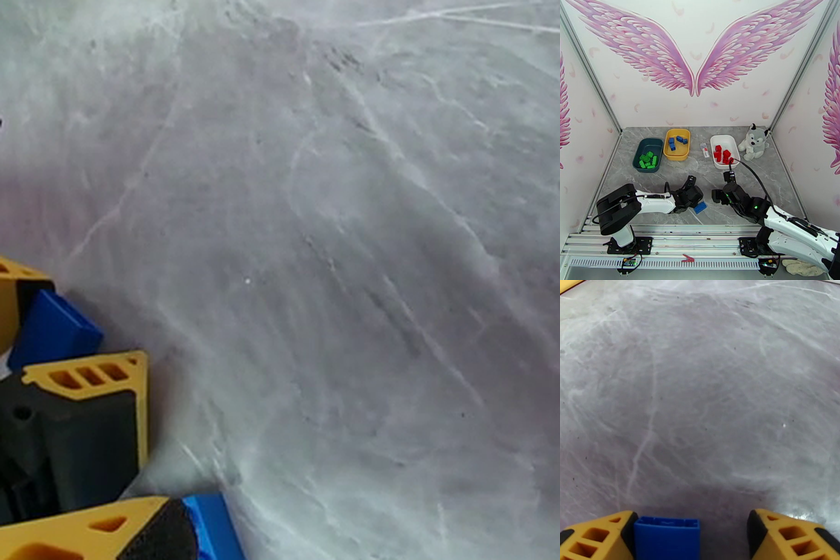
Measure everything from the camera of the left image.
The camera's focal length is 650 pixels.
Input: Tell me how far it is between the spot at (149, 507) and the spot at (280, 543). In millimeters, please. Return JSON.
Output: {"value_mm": 127}
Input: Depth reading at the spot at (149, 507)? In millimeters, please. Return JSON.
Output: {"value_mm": 93}
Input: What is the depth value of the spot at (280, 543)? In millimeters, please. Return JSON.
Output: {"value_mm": 206}
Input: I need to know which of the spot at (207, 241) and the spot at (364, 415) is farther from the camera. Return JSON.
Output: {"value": "spot at (207, 241)"}
